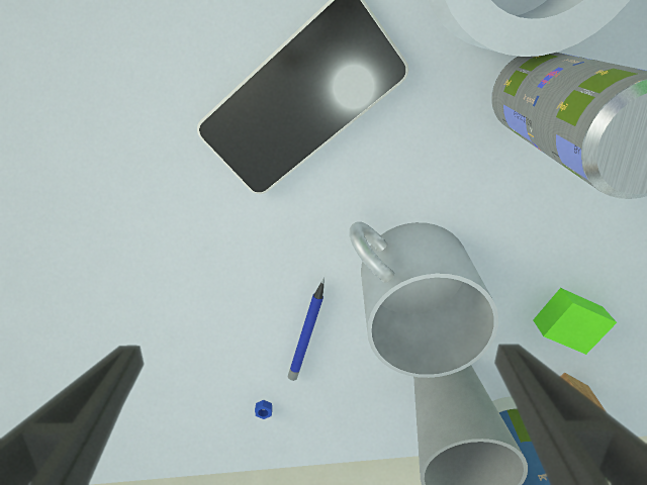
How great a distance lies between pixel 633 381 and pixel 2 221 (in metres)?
0.573

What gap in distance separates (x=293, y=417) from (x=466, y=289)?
8.75 inches

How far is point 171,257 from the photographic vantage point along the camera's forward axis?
37.4 centimetres

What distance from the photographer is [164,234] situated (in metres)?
0.365

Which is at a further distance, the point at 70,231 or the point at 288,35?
the point at 70,231

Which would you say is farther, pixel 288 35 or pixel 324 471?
pixel 324 471

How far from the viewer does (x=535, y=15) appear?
0.265 meters

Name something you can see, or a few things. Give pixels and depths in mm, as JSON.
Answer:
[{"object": "cup", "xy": [459, 421], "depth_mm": 335}, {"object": "nut", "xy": [262, 412], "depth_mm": 450}, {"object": "block", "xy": [573, 321], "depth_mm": 370}, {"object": "mug", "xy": [423, 309], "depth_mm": 389}, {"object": "pen", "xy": [306, 331], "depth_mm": 396}, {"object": "phone", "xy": [304, 94], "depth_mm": 305}]

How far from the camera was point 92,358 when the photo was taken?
426 millimetres

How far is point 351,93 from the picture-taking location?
0.997 ft

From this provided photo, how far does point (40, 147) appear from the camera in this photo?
1.092ft

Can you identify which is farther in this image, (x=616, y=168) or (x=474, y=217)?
(x=474, y=217)

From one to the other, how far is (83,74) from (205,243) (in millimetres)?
146

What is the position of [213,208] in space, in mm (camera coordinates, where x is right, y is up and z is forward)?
(-86, 26, 353)

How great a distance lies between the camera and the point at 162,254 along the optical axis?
37.3 cm

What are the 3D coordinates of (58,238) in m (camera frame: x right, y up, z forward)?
(-0.216, 0.003, 0.368)

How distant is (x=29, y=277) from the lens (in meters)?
0.385

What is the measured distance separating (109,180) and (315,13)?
19.4cm
